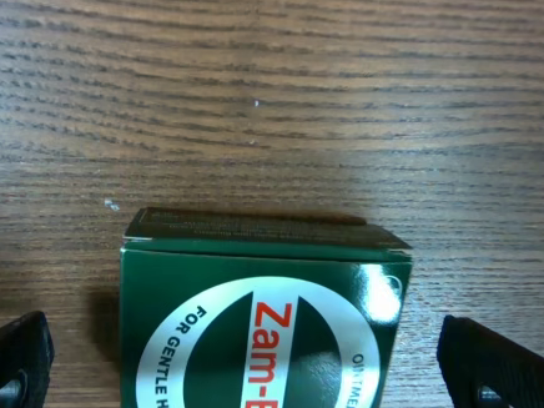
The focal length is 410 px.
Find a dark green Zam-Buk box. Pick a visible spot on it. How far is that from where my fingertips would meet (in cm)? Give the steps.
Where the fingertips would meet: at (254, 334), depth ≈ 9.5 cm
Dark green Zam-Buk box: at (263, 295), depth ≈ 8.5 cm
Ahead = object depth - fingertip depth = 8.5 - 9.5 = -1.0 cm
Right of the fingertips ≈ 0.2 cm
Down from the fingertips ≈ -1.2 cm
Total distance = √(ahead² + right² + down²) = √((-1.0)² + 0.2² + (-1.2)²) = 1.6 cm
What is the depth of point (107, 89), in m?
0.10
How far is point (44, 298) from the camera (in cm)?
10.6
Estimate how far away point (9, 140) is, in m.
0.10
